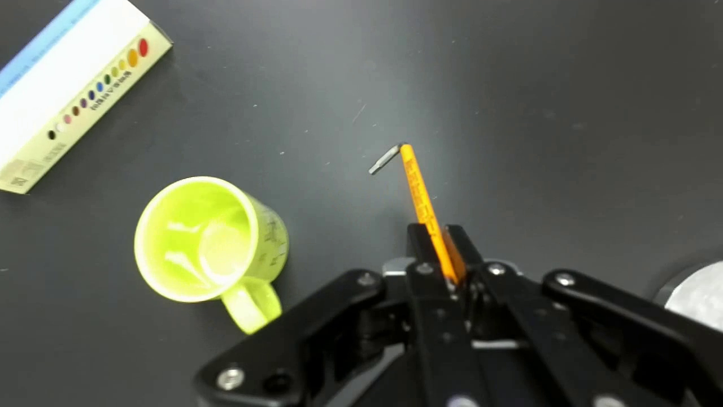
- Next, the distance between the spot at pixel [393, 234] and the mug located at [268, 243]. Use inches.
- approx. 4.6 in
